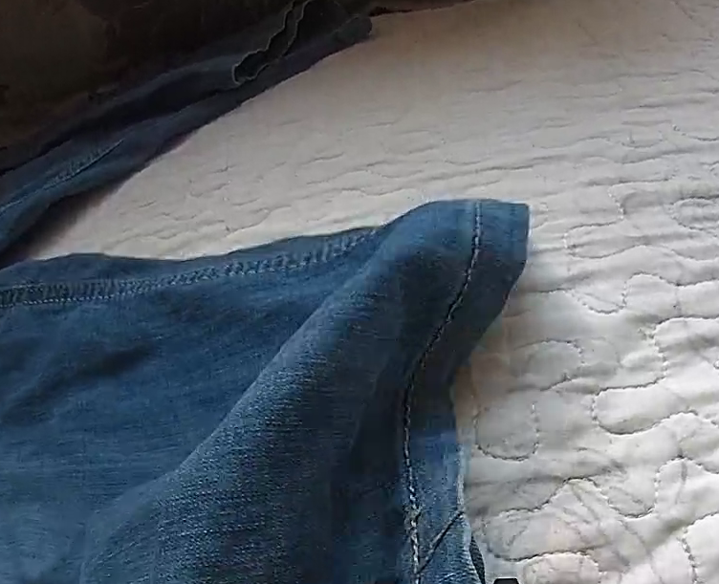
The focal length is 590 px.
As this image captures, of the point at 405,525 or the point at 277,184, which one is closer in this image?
the point at 405,525

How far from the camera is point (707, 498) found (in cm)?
12.2

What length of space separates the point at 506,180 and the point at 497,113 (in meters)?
0.048

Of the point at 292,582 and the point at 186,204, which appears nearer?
the point at 292,582

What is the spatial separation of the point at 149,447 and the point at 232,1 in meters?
0.308

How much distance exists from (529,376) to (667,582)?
0.068 metres

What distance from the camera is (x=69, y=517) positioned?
0.571ft

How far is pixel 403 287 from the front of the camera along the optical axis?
0.149 meters

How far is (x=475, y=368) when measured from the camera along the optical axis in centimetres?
16.5

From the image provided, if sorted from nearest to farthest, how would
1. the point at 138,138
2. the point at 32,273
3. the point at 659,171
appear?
the point at 659,171 < the point at 32,273 < the point at 138,138

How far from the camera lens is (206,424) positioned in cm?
17.9

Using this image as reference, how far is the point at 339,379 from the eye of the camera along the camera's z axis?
0.429 feet

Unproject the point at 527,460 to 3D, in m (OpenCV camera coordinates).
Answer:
(0.043, 0.043, 0.144)

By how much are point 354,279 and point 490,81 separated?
0.161m

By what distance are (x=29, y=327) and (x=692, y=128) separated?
0.936 feet

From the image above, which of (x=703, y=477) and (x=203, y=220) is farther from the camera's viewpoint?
(x=203, y=220)

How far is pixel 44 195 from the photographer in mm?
285

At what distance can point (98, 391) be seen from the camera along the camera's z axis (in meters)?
0.204

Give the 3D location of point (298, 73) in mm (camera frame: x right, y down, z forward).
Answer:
(-37, -127, 323)

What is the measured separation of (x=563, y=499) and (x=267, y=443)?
75 mm

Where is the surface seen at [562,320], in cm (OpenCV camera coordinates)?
(5.9, 0.7, 16.7)

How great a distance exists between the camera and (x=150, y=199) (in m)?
0.278

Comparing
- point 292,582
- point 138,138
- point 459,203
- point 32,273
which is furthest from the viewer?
point 138,138
